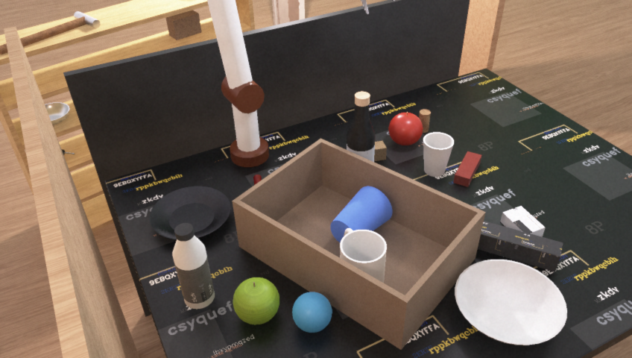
Q: Which of these two is further from the camera: the block located at (x=467, y=168), the ball located at (x=311, y=312)?
A: block
Q: Which of these two is further from the camera: the box located at (x=520, y=246), the spot at pixel (x=402, y=117)?
A: spot at pixel (x=402, y=117)
Q: Which of these two is further from the camera: the spot at pixel (x=157, y=216), the bowl located at (x=510, y=302)?
A: spot at pixel (x=157, y=216)
